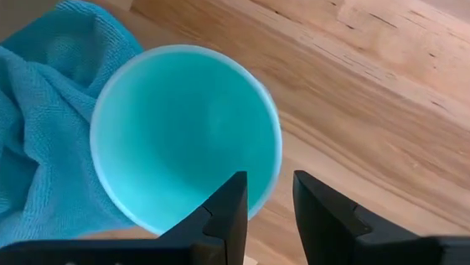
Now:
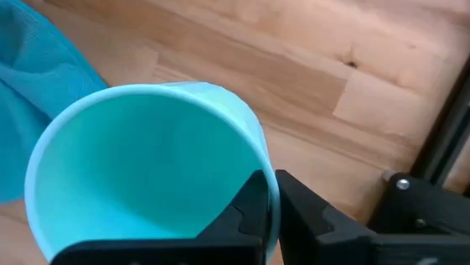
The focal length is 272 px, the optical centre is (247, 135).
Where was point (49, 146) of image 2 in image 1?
moved
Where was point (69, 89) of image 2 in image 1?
hidden
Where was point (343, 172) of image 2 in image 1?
out of view
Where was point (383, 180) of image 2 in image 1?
out of view
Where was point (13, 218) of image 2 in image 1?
hidden
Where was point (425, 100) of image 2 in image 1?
out of view
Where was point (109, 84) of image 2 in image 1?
hidden
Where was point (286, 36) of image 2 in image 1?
[438, 84]
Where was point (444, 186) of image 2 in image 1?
out of view
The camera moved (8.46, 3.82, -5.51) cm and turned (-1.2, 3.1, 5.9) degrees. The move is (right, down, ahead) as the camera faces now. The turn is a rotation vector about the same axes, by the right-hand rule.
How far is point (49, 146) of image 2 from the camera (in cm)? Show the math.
Same point in image 1: it moved, so can't triangulate
Estimated depth ~ 8.8 cm
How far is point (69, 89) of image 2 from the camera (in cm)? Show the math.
Same point in image 1: hidden, so can't triangulate
Estimated depth ~ 25.4 cm
